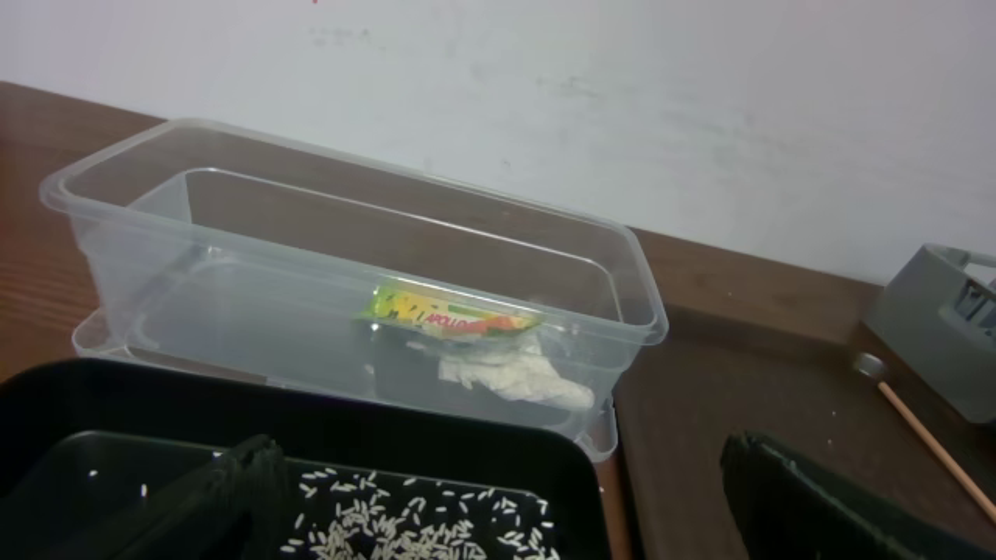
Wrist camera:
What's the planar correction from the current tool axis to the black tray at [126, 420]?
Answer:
Go 18.3 centimeters left and 9.6 centimeters down.
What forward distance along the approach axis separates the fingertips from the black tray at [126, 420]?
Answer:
It's 11.8 centimeters.
